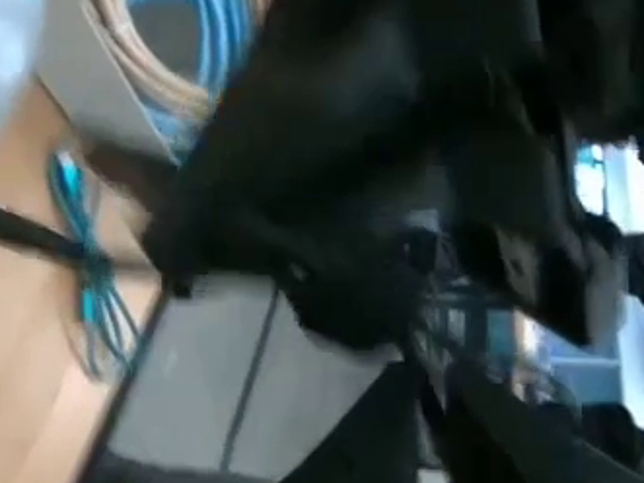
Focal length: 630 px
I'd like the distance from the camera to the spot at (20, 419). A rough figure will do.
347 millimetres
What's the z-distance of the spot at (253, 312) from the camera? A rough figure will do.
2740 millimetres
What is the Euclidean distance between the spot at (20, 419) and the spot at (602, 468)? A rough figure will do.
350 millimetres
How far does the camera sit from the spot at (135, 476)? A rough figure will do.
441 millimetres
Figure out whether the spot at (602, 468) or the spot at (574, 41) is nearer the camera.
the spot at (602, 468)
